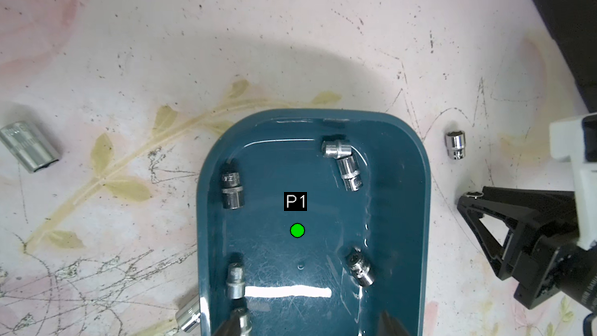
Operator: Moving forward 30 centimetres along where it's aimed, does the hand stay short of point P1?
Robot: no
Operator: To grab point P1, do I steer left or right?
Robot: left
